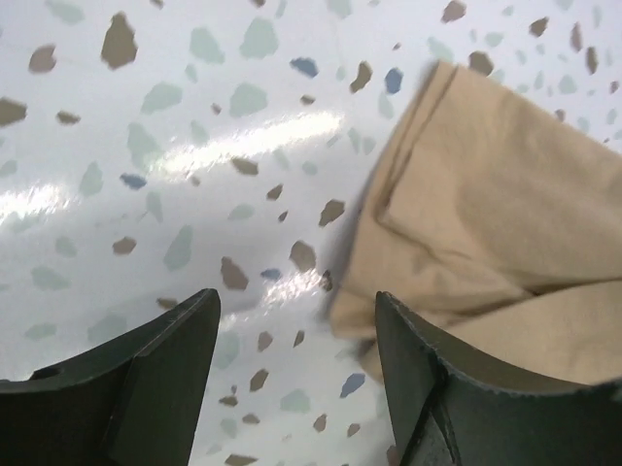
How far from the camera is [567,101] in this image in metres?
0.29

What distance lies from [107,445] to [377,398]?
0.20m

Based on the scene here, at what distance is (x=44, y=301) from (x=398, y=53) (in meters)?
0.23

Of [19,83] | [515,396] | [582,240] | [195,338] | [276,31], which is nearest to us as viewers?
[515,396]

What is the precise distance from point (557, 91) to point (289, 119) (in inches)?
8.44

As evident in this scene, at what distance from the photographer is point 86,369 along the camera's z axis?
2.87 inches

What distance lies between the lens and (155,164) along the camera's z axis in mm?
184

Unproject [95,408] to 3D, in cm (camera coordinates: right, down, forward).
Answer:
(-3.8, 2.9, 6.4)

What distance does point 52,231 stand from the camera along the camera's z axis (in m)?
0.17

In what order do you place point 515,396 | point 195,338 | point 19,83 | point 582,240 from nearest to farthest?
1. point 515,396
2. point 195,338
3. point 19,83
4. point 582,240

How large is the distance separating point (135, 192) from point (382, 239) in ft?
0.42

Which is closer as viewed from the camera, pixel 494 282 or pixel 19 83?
pixel 19 83

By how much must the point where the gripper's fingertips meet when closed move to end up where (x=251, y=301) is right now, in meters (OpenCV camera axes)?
(-0.028, 0.011, 0.060)

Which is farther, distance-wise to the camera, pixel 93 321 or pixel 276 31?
pixel 276 31

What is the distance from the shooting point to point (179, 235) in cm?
19.1

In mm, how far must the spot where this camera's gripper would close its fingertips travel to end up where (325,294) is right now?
77

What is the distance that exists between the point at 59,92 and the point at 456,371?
192 mm

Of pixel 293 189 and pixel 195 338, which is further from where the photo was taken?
pixel 293 189

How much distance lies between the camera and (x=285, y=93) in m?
0.20

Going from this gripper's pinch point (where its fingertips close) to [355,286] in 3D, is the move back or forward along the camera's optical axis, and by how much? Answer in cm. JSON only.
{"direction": "forward", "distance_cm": 6.2}

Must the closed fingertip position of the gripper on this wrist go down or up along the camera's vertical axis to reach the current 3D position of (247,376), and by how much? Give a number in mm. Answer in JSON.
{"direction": "down", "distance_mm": 54}

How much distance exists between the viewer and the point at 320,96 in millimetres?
212

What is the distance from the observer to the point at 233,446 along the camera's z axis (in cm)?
21.1

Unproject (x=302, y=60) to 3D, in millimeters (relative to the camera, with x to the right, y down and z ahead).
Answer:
(-8, -96, 207)

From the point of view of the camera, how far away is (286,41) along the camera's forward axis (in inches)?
7.97

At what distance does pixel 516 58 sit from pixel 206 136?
0.728 ft

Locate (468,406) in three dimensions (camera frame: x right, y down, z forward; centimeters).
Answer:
(2.5, 2.8, 6.1)
